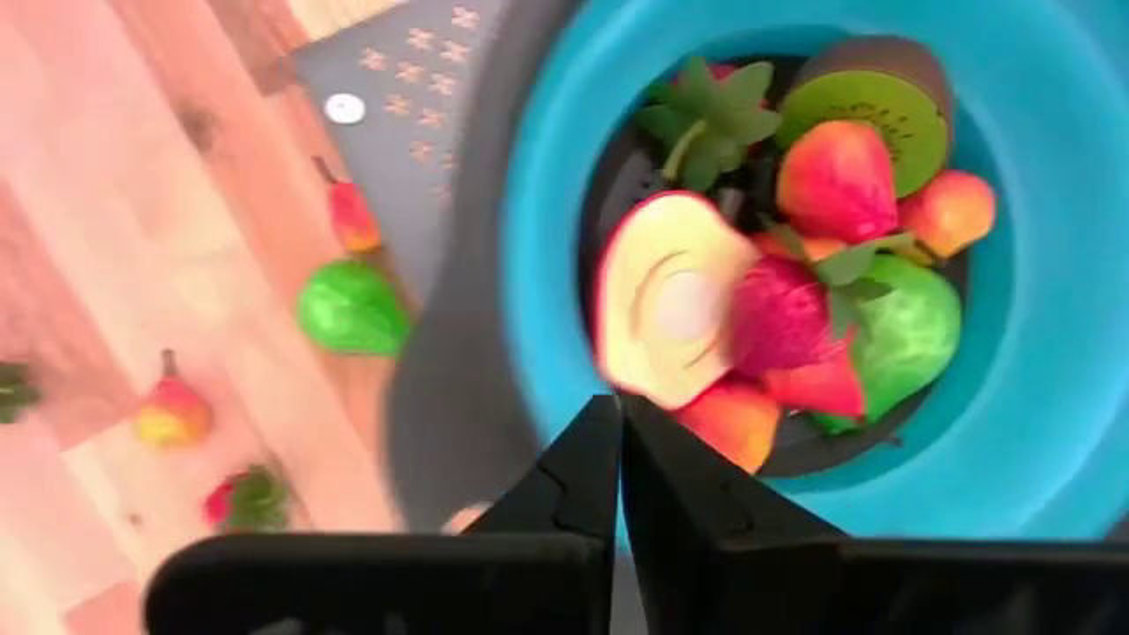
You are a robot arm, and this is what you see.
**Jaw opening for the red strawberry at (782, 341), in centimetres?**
2.5 cm

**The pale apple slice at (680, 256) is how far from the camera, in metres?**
0.160 m

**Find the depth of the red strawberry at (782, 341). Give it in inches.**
5.8 in

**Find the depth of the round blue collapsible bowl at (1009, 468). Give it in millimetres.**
163 mm

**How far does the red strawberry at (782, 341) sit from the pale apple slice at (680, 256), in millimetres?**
35 mm

